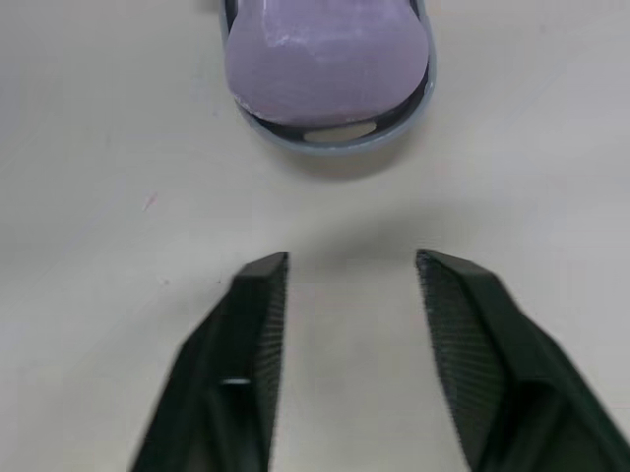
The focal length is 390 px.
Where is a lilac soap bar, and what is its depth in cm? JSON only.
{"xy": [311, 63], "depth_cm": 9.2}
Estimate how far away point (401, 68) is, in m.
0.098
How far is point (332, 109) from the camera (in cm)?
10.1
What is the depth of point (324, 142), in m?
0.110
